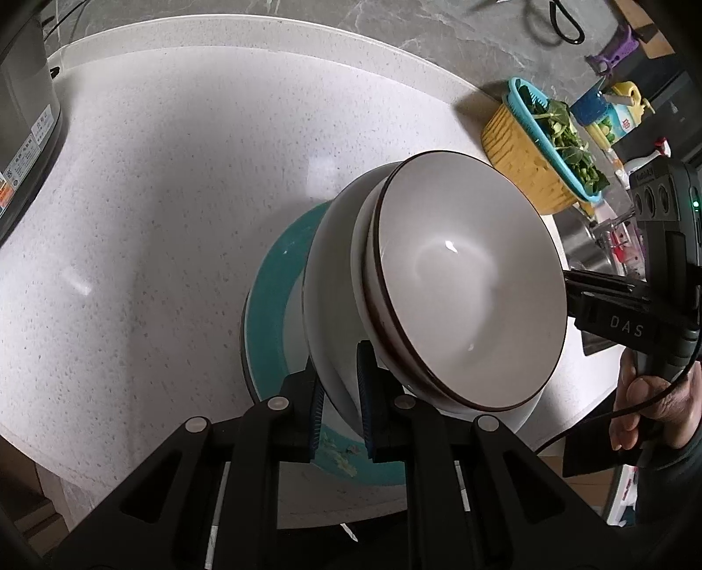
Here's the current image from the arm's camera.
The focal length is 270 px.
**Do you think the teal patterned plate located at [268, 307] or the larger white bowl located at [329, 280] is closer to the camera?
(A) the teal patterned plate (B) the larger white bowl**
B

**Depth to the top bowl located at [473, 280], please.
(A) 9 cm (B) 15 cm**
B

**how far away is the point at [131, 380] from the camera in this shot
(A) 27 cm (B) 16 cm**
B

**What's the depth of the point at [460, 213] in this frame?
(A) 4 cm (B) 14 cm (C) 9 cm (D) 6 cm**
B

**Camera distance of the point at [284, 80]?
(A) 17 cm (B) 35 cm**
B

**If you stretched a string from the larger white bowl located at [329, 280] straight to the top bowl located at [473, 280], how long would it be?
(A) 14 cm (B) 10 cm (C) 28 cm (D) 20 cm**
B

